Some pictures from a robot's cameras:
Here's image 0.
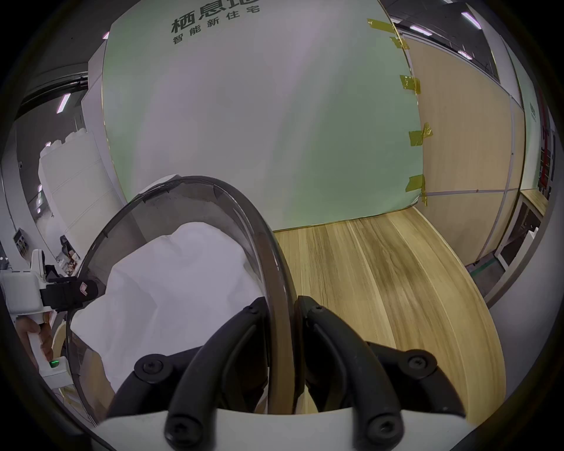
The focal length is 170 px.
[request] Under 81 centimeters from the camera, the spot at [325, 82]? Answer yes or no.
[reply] Yes
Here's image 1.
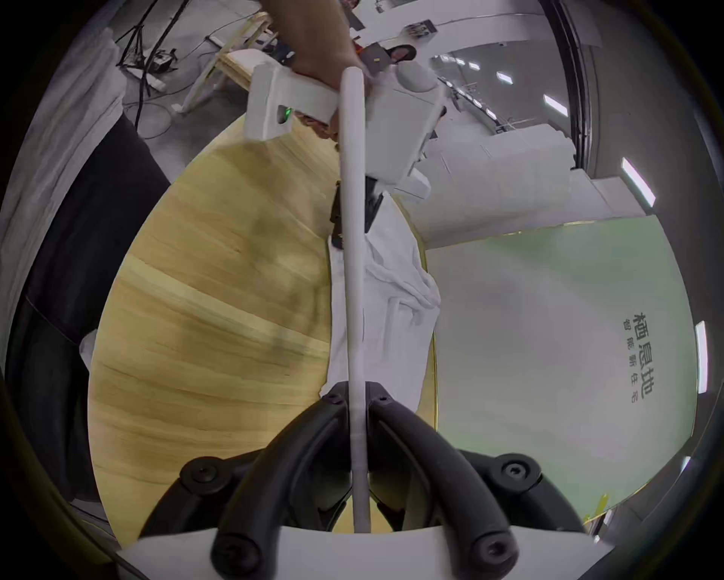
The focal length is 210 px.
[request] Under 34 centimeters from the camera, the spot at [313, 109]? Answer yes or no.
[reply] Yes
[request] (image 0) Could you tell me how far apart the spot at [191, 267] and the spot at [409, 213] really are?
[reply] 64.6 centimeters
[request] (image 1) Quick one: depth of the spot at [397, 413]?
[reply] 7.5 centimeters
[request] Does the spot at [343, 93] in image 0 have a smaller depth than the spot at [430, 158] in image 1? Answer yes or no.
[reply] Yes
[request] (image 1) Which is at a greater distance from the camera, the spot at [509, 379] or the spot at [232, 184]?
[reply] The spot at [509, 379]
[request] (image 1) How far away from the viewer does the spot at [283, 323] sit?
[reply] 20.5 centimeters
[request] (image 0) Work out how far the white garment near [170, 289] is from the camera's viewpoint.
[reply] 17.3 centimeters
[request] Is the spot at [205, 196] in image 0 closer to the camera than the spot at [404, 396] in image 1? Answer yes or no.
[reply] Yes
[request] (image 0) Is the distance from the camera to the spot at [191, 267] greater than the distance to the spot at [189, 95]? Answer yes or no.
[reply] No
